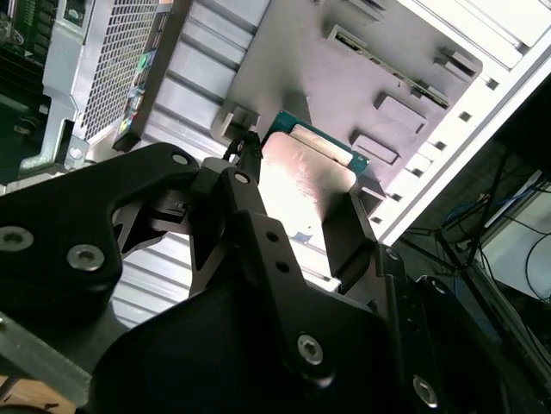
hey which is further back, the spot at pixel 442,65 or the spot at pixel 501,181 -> The spot at pixel 501,181
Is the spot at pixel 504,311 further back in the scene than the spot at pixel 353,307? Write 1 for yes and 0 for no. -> 1
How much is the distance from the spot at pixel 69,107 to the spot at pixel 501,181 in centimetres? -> 150 cm
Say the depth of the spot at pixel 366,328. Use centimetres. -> 9 cm
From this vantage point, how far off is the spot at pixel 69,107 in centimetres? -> 22 cm
